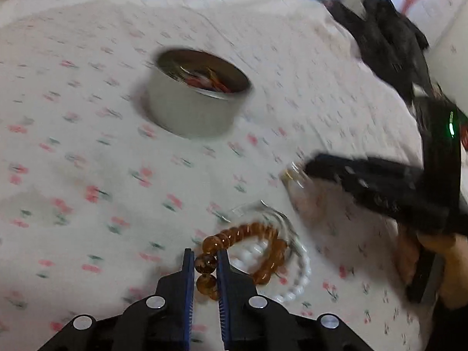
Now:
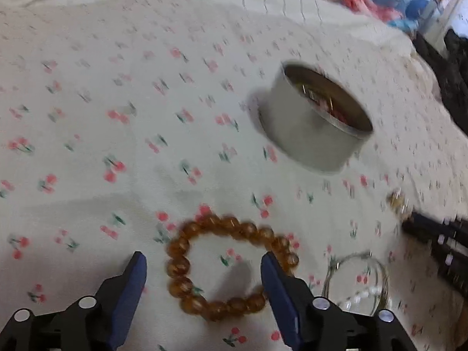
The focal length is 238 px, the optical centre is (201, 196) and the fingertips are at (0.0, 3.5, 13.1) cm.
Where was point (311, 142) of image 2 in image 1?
[187, 115]
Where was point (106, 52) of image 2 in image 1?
[10, 75]
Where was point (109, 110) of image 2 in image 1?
[12, 126]
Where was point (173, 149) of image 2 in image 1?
[63, 146]
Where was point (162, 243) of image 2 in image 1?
[60, 223]
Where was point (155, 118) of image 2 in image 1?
[48, 125]
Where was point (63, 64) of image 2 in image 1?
out of view
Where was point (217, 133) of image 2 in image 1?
[100, 125]
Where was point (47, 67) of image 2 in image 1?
out of view
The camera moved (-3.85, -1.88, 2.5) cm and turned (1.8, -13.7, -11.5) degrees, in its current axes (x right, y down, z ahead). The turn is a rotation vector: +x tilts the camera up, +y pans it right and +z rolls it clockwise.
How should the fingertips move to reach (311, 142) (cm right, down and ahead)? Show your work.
Match in image 1: (187, 115)
Lens distortion: too large to triangulate
Estimated depth ≈ 16.3 cm
Right of the camera ≈ 8.3 cm
Down from the camera ≈ -4.1 cm
Offset = (right, down, depth) − fingertips = (8.3, -4.1, 16.3) − (0.0, 3.5, 13.1) = (8.3, -7.6, 3.2) cm
Would the fingertips close on that exact spot? no
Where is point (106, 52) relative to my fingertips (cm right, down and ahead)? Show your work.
Match in image 1: (10, 75)
Lens distortion: too large to triangulate
Estimated depth ≈ 18.2 cm
Right of the camera ≈ -9.0 cm
Down from the camera ≈ -13.7 cm
Offset = (right, down, depth) − fingertips = (-9.0, -13.7, 18.2) − (0.0, 3.5, 13.1) = (-9.0, -17.2, 5.1) cm
Would the fingertips close on that exact spot? no
